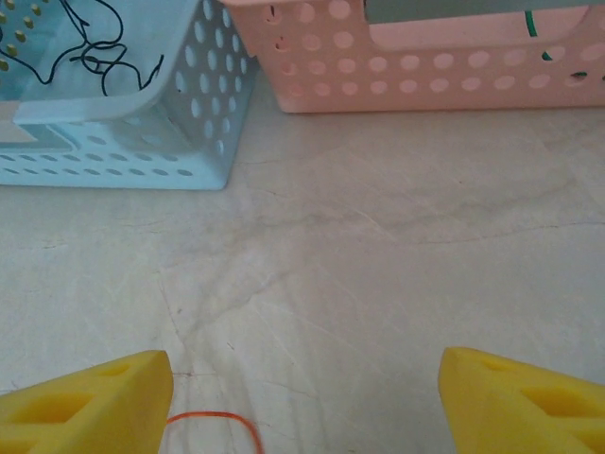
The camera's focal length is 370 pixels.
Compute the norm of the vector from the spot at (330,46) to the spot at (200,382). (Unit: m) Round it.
0.16 m
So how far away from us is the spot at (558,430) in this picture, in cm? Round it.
6 cm
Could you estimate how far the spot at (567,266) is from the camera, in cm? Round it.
16 cm
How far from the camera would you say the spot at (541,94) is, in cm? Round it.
18 cm
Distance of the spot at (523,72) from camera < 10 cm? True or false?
false
